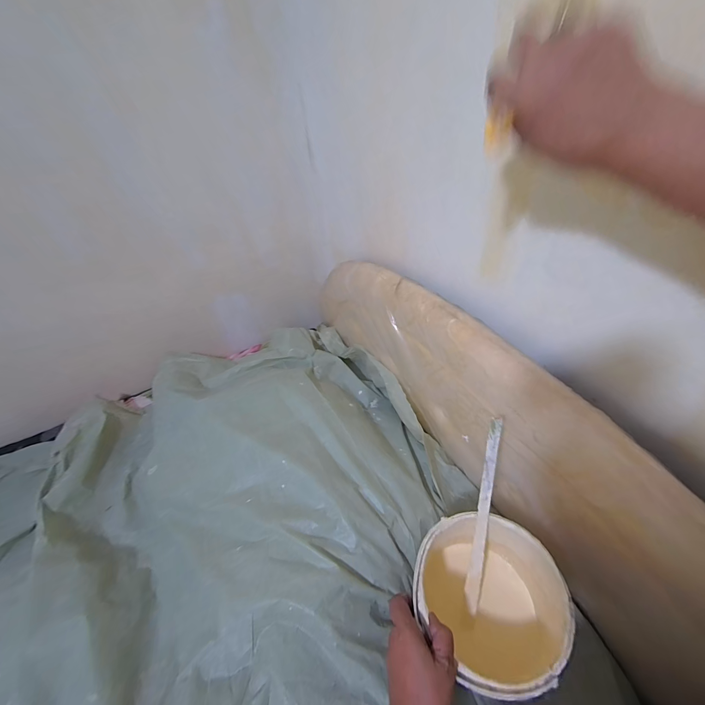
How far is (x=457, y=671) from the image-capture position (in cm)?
33.5

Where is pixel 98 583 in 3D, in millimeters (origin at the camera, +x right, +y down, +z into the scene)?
(-401, 367, 496)

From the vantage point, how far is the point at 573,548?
45.3cm

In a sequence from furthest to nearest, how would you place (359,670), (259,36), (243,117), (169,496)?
1. (243,117)
2. (259,36)
3. (169,496)
4. (359,670)

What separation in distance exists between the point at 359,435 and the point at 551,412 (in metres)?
0.372

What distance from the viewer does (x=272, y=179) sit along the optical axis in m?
0.943

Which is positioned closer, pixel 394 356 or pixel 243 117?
pixel 394 356

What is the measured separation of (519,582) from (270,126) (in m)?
1.142

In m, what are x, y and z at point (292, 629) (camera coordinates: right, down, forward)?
(-0.082, 0.376, 0.422)

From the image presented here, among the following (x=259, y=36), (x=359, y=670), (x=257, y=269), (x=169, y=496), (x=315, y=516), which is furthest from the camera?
(x=257, y=269)

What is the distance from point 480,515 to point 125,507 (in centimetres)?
72.9

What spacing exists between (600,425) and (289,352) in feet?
2.452

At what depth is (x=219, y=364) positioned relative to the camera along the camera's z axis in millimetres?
978

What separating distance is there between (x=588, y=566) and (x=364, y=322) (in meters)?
0.638

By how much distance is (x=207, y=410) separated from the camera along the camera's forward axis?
2.375 ft

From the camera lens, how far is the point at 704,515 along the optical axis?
314mm

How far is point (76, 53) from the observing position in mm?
615

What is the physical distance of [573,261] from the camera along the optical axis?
1.316ft

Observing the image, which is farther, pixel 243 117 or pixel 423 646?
pixel 243 117

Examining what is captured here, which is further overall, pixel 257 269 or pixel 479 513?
pixel 257 269

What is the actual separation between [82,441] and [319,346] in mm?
678

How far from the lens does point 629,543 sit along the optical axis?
0.362 m

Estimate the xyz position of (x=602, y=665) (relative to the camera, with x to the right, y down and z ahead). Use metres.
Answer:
(0.364, 0.456, 0.447)
